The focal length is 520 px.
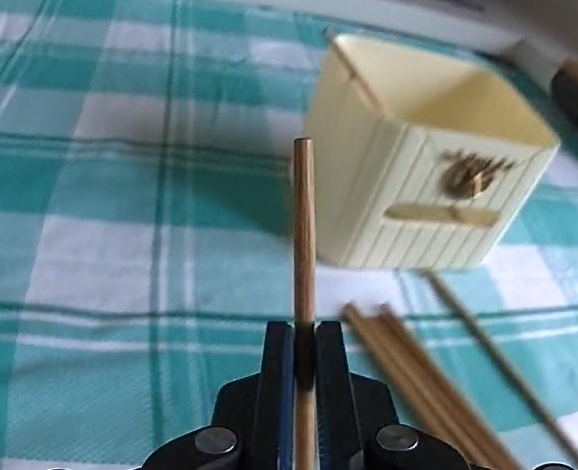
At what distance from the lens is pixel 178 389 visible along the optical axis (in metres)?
0.273

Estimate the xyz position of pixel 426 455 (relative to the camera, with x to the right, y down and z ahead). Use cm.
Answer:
(2.0, 3.3, 7.0)

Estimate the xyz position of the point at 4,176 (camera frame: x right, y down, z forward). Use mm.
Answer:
(-215, -41, 348)

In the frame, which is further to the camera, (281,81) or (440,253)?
(281,81)

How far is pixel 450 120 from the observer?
42.7 centimetres

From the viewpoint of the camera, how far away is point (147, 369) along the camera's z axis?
27.7 cm

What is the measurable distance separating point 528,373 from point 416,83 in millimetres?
247

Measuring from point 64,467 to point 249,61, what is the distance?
480 millimetres

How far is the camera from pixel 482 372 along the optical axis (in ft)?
1.099

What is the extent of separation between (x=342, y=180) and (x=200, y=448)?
0.908 ft

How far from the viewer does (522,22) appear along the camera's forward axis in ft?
2.991

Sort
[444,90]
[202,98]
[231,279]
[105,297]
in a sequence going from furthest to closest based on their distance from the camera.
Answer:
1. [202,98]
2. [444,90]
3. [231,279]
4. [105,297]

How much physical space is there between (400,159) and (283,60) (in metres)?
0.344

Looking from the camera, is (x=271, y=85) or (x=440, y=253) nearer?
(x=440, y=253)

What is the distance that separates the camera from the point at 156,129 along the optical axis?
439 millimetres

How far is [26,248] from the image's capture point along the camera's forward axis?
311mm

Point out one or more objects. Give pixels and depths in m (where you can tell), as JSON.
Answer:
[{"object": "single chopstick", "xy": [304, 237]}, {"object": "cream utensil holder", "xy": [429, 187], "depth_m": 0.329}, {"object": "loose chopsticks", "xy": [421, 389], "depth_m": 0.309}]

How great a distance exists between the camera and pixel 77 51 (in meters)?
0.504
